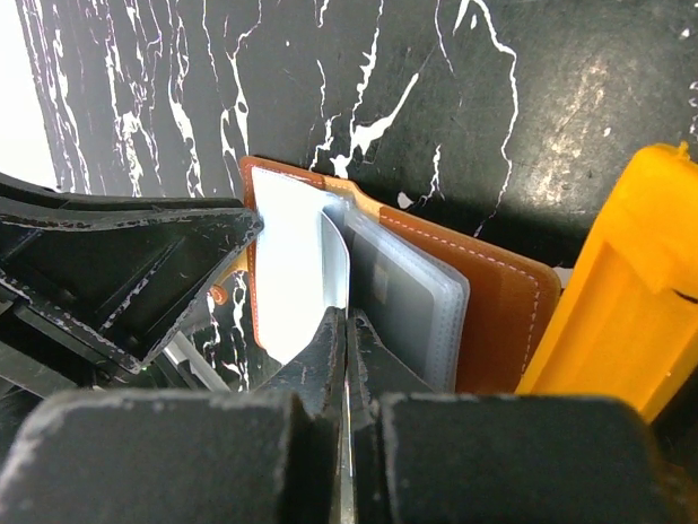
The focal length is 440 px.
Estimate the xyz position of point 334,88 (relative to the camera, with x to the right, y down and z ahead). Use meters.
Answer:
(-0.005, -0.061, 0.155)

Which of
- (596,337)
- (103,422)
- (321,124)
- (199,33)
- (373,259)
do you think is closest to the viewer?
(103,422)

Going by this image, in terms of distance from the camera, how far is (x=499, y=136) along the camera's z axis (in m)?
0.117

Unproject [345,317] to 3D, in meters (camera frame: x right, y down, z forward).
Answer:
(-0.001, 0.017, 0.133)

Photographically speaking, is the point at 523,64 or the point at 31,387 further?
the point at 31,387

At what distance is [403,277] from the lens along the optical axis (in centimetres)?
12.9

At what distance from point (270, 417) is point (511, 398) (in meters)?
0.019

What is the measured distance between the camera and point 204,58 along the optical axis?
0.687ft

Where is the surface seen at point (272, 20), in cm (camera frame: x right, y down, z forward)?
(-2.9, -9.2, 16.8)

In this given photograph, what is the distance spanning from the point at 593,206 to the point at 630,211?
0.133 feet

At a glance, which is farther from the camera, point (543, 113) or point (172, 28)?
point (172, 28)

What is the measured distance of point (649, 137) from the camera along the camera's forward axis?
93 millimetres

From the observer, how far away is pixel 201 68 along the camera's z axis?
0.214 m

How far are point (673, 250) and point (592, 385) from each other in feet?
0.100

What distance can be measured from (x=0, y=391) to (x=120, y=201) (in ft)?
0.265

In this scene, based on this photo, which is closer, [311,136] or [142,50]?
[311,136]

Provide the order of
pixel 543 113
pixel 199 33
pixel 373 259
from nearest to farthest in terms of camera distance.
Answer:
pixel 543 113 < pixel 373 259 < pixel 199 33

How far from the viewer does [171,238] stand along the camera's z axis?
18.3 cm

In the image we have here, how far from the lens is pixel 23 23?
413 mm

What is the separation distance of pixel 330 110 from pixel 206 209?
70 millimetres

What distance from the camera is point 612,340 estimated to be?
0.074 m

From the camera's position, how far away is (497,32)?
4.33 inches
